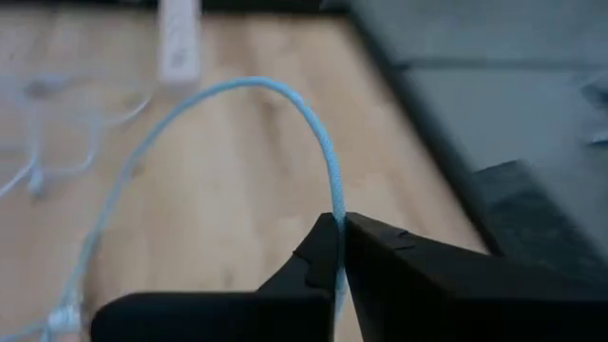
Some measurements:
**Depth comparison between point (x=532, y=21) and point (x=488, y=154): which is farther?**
point (x=532, y=21)

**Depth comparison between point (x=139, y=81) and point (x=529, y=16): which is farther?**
point (x=529, y=16)

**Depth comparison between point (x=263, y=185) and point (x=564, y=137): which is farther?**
point (x=564, y=137)

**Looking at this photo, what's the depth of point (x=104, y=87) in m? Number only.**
0.33

